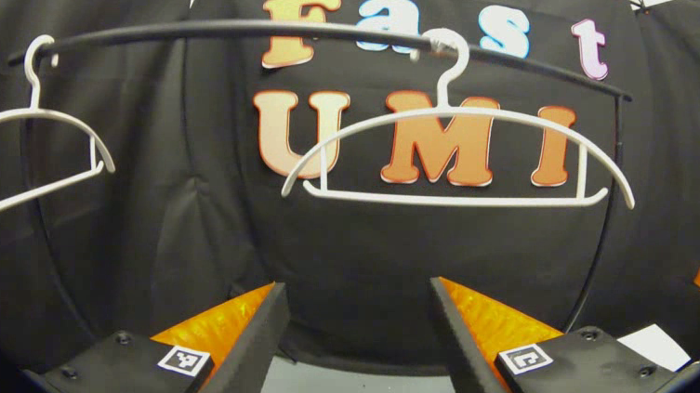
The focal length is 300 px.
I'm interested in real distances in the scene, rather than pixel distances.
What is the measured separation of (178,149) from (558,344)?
119.8 centimetres

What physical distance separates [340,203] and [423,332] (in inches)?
28.94

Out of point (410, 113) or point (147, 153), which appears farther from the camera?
point (147, 153)

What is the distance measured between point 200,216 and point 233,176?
22.5 centimetres

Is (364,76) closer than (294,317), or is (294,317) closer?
(364,76)

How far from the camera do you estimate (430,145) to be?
0.939m

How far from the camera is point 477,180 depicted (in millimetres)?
956

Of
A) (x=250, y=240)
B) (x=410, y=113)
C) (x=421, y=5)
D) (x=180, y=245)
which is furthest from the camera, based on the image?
(x=250, y=240)

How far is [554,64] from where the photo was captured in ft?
2.685

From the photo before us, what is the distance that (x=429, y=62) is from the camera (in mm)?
880

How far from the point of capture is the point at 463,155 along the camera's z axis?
3.075ft

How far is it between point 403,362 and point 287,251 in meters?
0.825

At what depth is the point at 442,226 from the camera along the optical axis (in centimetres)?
100.1

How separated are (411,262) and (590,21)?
1378mm

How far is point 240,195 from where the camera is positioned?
111.9 centimetres

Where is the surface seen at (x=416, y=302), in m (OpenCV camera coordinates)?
(0.254, 0.484, 1.093)

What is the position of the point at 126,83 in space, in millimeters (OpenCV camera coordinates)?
(-723, -373, 685)

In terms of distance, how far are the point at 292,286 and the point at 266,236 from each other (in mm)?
258

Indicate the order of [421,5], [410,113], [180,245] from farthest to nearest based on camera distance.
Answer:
[180,245] → [421,5] → [410,113]

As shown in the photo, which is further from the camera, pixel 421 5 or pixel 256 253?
pixel 256 253

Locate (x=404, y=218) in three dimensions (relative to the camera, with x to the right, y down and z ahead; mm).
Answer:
(188, 90, 1012)

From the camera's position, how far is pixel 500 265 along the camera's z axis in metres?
1.013

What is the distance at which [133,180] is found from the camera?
78.7 centimetres
